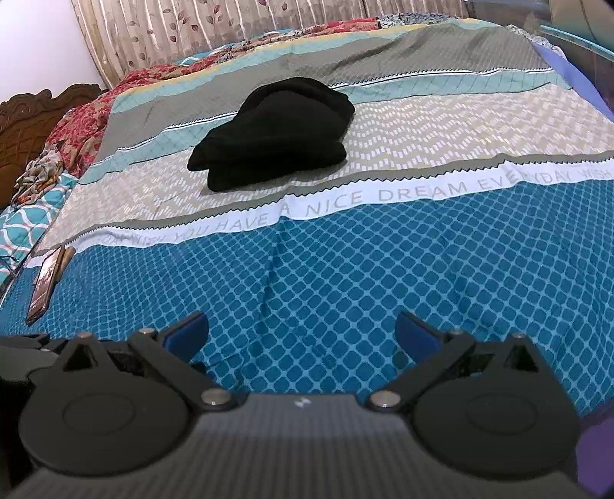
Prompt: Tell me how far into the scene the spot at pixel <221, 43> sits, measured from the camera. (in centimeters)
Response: 104.9

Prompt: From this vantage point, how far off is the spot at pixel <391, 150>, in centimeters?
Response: 31.5

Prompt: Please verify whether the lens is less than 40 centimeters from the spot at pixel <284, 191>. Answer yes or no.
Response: Yes.

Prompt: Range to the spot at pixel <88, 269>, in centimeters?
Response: 32.6

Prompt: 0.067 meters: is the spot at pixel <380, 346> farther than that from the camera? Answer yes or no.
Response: Yes.

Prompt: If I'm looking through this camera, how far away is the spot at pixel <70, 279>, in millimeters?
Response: 320

